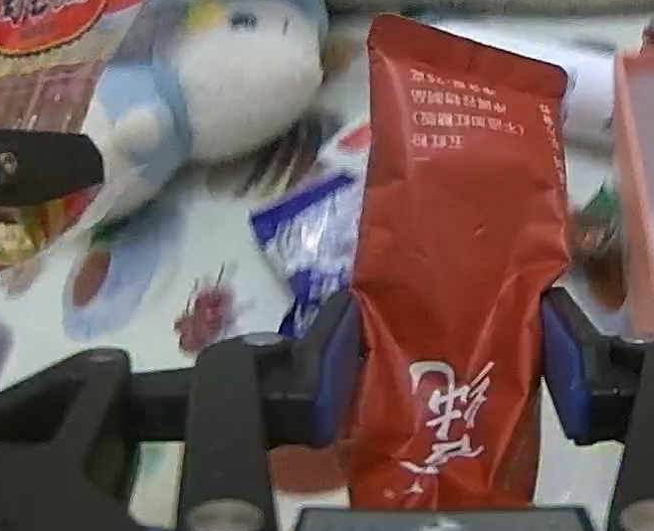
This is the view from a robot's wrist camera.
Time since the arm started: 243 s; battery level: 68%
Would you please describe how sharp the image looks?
Slightly soft and grainy

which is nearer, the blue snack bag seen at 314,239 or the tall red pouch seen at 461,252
The tall red pouch.

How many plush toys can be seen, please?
There is one plush toy.

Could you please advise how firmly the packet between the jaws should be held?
Gently, without crushing it

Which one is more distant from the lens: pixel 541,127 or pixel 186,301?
Pixel 186,301.

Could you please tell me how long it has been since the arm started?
243 s

